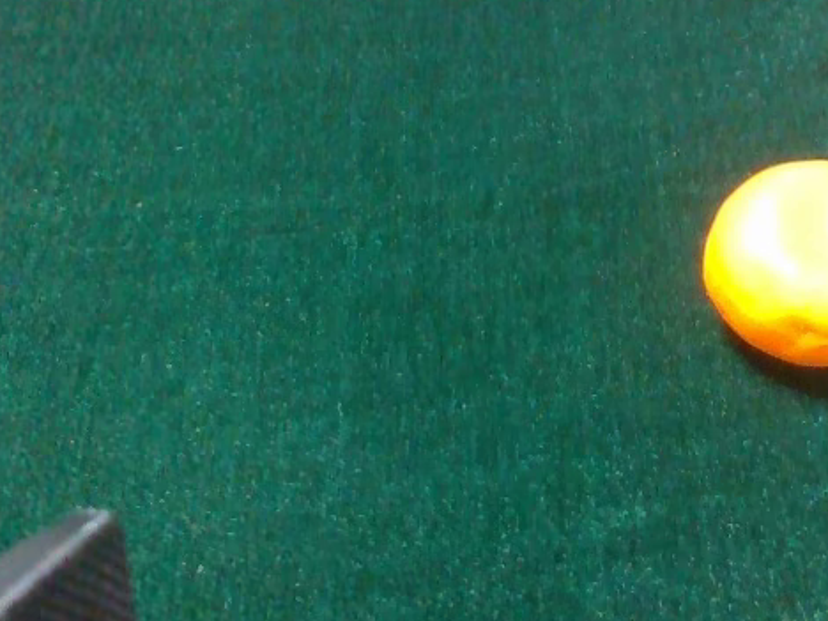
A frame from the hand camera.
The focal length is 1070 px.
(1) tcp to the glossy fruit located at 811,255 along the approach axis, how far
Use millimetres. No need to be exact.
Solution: 250 millimetres
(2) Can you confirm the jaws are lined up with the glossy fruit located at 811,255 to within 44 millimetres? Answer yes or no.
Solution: No
